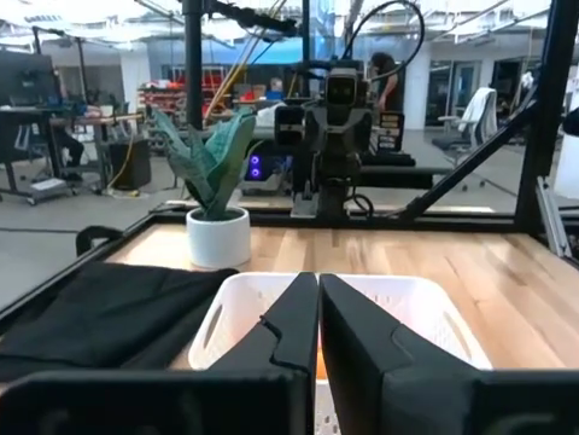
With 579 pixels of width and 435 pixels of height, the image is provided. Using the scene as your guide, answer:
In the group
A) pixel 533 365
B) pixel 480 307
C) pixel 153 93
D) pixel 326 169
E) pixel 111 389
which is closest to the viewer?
pixel 111 389

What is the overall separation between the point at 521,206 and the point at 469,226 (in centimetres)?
13.8

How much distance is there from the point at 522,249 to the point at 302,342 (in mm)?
827

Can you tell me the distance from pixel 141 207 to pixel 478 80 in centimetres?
428.4

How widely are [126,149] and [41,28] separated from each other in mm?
1905

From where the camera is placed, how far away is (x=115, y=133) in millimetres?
4554

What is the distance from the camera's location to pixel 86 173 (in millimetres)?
4740

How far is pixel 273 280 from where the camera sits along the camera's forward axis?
419 millimetres

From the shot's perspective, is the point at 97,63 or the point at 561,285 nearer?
the point at 561,285

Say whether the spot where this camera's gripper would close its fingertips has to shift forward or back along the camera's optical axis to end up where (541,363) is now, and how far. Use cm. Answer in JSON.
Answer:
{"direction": "forward", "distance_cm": 33.8}

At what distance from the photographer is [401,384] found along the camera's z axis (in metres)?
0.052

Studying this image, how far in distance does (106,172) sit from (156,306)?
4.462m

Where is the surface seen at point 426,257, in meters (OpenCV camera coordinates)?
(0.251, 0.075, 0.722)

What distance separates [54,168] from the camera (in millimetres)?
4496

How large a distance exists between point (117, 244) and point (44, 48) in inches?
204.09

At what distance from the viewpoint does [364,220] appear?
87.2cm

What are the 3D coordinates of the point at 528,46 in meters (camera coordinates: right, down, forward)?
(2.898, -2.068, 4.765)

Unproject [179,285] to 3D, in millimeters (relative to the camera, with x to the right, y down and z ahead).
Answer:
(-160, 99, 561)

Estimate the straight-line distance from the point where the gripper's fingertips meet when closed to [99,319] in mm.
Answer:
449

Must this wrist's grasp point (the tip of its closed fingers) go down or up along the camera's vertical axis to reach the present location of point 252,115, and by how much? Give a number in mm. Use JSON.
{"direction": "up", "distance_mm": 186}

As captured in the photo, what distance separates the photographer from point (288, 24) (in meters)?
1.336

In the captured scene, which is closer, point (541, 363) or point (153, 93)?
point (541, 363)

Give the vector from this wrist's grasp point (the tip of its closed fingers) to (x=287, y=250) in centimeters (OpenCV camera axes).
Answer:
(-1.2, 4.4, 64.2)

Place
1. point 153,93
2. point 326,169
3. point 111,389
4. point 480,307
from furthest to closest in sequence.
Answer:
1. point 153,93
2. point 326,169
3. point 480,307
4. point 111,389

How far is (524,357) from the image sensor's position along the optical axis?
457mm

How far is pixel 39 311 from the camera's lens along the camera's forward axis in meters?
0.501

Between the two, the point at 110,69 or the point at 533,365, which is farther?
the point at 110,69
